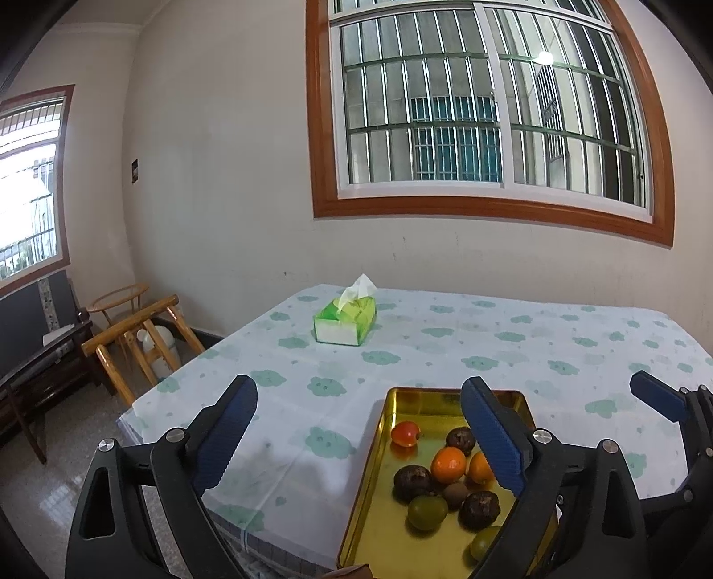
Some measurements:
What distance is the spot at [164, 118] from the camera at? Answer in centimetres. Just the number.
121.4
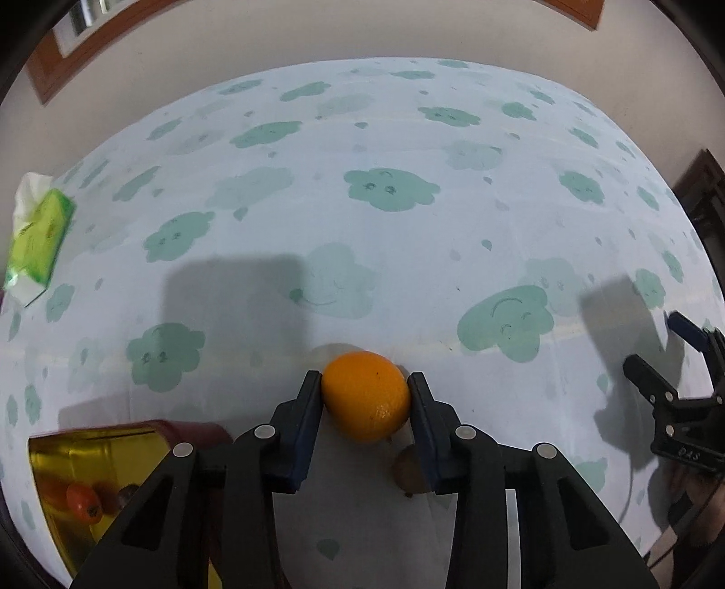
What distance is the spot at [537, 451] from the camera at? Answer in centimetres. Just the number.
6.1
